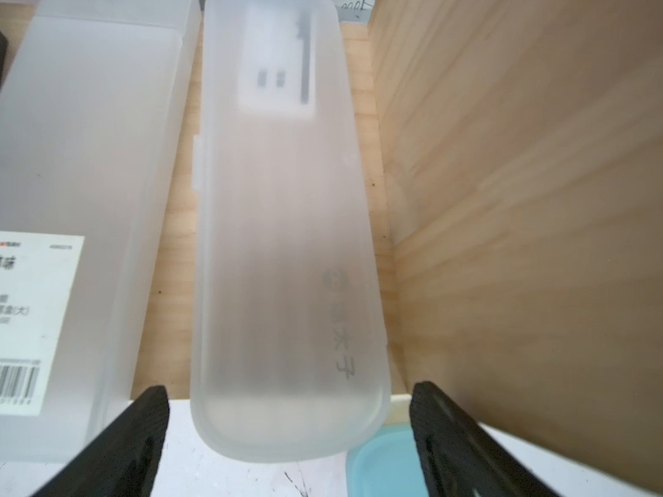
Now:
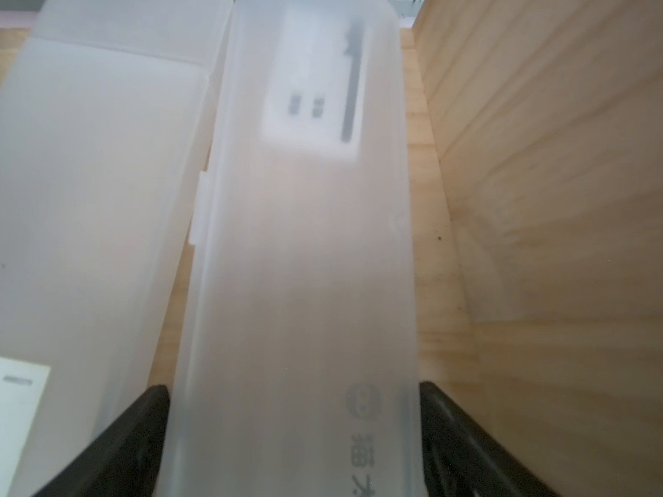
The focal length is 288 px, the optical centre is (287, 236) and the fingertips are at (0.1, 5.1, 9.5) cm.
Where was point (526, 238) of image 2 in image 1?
[420, 167]
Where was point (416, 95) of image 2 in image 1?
[367, 76]
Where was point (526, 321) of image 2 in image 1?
[418, 230]
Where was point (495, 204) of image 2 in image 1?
[406, 150]
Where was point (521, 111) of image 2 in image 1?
[418, 76]
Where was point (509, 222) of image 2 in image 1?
[413, 159]
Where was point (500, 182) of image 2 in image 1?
[408, 133]
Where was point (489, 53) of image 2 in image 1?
[405, 38]
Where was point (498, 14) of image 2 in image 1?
[409, 9]
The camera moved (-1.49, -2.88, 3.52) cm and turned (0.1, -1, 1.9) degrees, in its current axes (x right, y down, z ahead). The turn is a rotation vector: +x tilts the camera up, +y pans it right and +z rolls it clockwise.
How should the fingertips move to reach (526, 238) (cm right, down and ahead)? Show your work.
In image 1: (420, 167)
Lens distortion: small
Corrected for the turn = (420, 167) rotated by (-0.1, 1, -1.9) degrees = (424, 162)
Shift in x = 424 - 526 = -102 px
Pixels from centre = 424 - 287 = 137 px
Depth = (focal length * move right - pixels from centre * move ahead) / shift = (288 * (-1.49) - 137 * 3.52) / (-102) = (-429.12 - 482.24) / (-102) = -911.36 / (-102) = 8.9 cm
Right of the camera = (x - centre x) * depth / focal length = (526 - 287) * 8.9 / 288 = 7.4 cm
Down from the camera = (y - centre y) * depth / focal length = (238 - 236) * 8.9 / 288 = 0.1 cm
From the fingertips = (right, down, depth) - fingertips = (7.4, 0.1, 8.9) - (0.1, 5.1, 9.5) = (7.3, -5.0, -0.6) cm
Between the fingers? no
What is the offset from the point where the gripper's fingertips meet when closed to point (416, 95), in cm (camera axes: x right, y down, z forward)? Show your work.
In image 1: (367, 76)
Lens distortion: small
Corrected for the turn = (367, 76) rotated by (-0.1, 1, -1.9) degrees = (367, 73)
Shift in x = 367 - 416 = -49 px
Pixels from centre = 367 - 287 = 80 px
Depth = (focal length * move right - pixels from centre * move ahead) / shift = (288 * (-1.49) - 80 * 3.52) / (-49) = (-429.12 - 281.6) / (-49) = -710.72 / (-49) = 14.5 cm
Right of the camera ~ 6.6 cm
Down from the camera ~ -6.6 cm
From the fingertips = (right, down, depth) - fingertips = (6.6, -6.6, 14.5) - (0.1, 5.1, 9.5) = (6.5, -11.7, 5.0) cm
Between the fingers? no
